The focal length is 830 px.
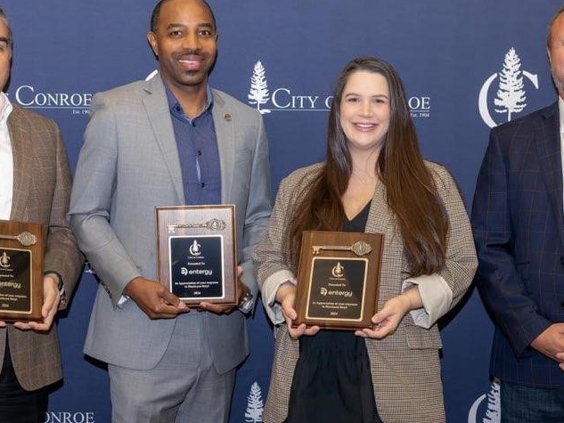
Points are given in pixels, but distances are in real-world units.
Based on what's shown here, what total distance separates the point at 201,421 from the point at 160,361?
12.6 inches

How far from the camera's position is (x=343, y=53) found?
3800 mm

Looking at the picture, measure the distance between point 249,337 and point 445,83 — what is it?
4.85 feet

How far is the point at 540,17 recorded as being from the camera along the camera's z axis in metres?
3.81

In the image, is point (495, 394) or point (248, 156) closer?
point (248, 156)

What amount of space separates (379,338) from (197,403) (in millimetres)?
851

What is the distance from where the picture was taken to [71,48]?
3.77m

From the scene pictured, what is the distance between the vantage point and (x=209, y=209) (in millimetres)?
2971

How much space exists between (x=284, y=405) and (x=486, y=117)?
5.79 feet

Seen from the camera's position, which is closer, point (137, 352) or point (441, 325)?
point (137, 352)

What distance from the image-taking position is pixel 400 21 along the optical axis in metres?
3.80

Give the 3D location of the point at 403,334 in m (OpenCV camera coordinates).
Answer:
(0.41, 0.41, 2.82)

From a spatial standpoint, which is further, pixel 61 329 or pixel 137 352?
pixel 61 329

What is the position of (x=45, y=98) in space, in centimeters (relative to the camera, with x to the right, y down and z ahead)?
(-108, -52, 380)

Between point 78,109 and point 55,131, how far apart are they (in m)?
0.58

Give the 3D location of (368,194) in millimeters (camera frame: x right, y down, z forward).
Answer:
(308, -61, 2969)

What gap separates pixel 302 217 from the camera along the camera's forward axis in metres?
2.93

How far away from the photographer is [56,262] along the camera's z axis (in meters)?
3.05

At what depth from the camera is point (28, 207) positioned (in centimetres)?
297

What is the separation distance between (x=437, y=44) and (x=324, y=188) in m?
1.22

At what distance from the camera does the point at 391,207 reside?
286 cm
